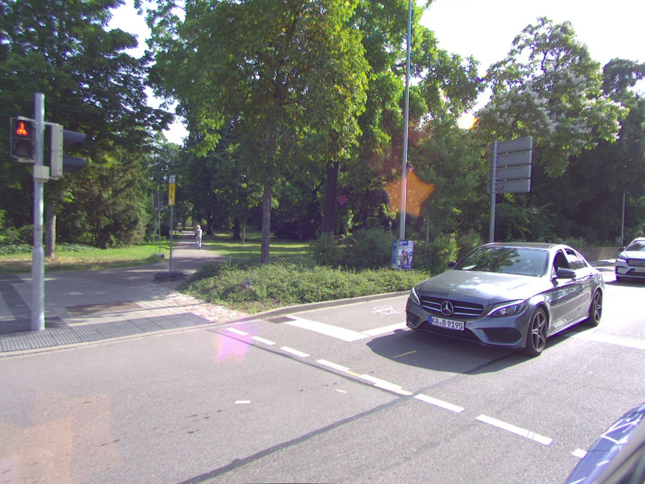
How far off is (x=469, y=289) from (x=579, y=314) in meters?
2.79

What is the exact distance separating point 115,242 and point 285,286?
18.4 m

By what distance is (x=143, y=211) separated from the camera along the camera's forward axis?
24495mm

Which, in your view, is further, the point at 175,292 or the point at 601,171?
the point at 601,171

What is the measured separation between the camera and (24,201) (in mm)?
18773

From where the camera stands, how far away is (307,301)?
8446 millimetres

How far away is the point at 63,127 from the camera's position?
19.5 feet

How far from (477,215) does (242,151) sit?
51.7 ft

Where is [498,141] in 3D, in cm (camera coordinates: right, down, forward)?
(759, -420, 1795)

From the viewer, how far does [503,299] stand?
208 inches

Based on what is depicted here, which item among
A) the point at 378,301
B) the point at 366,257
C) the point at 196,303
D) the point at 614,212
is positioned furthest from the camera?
the point at 614,212

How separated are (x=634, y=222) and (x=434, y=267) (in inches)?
1317

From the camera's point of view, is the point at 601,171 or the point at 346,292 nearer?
the point at 346,292

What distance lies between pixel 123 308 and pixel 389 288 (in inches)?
250

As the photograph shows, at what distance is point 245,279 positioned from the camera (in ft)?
29.9

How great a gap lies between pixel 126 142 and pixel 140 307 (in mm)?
9491

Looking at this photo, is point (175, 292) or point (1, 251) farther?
point (1, 251)

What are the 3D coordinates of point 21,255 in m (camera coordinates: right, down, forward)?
(-12.43, 0.55, 15.63)

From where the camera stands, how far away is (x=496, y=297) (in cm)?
542

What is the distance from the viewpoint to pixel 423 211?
16.6 meters

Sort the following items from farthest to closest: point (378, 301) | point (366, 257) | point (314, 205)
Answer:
point (314, 205) > point (366, 257) > point (378, 301)

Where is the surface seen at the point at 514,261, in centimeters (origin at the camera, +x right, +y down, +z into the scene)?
(378, 38, 826)

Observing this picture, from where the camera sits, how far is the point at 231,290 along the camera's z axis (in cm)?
883
